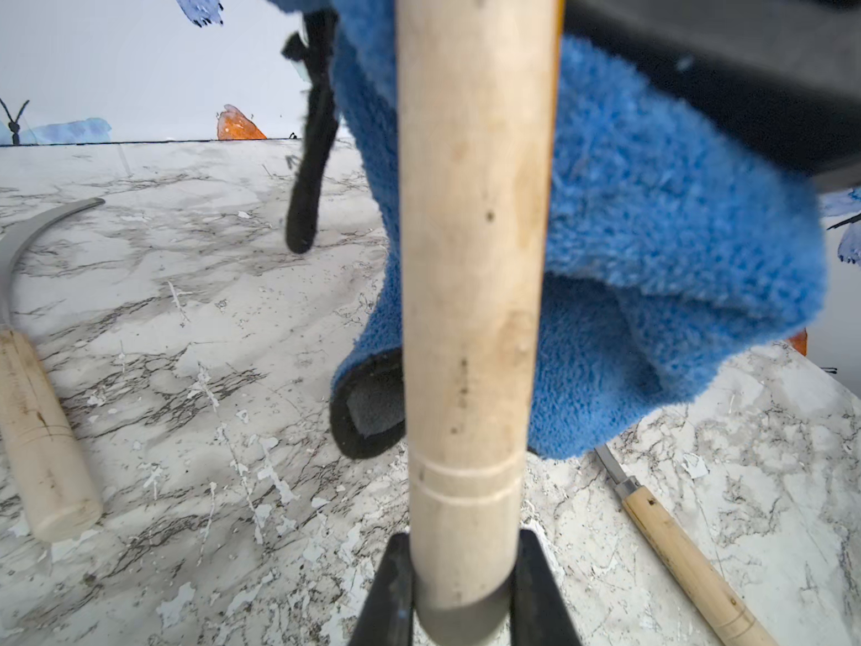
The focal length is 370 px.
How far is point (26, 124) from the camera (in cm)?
37.4
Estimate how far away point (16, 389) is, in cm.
19.6
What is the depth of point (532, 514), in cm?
24.6
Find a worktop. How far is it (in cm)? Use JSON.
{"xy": [200, 345], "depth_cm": 26.3}
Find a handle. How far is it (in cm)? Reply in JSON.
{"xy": [471, 286], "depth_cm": 5.1}
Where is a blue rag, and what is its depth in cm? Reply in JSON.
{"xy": [659, 258], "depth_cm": 6.2}
